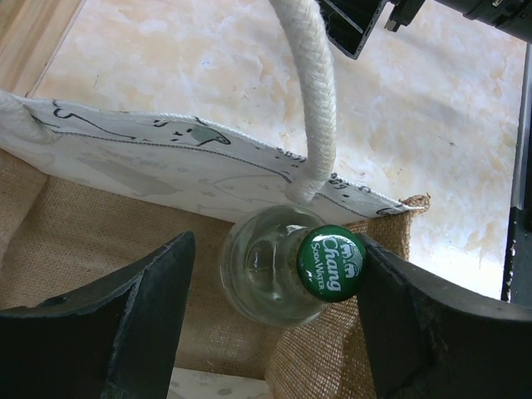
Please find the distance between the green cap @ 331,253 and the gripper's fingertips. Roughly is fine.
4 centimetres, roughly.
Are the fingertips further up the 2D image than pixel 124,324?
Yes.
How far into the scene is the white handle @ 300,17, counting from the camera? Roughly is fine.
Around 7 centimetres.
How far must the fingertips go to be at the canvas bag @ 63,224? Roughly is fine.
The canvas bag @ 63,224 is 18 centimetres away.
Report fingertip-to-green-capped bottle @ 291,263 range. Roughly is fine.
I'd put it at 3 centimetres.
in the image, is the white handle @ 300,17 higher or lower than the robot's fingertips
In the image, the white handle @ 300,17 appears higher than the robot's fingertips.
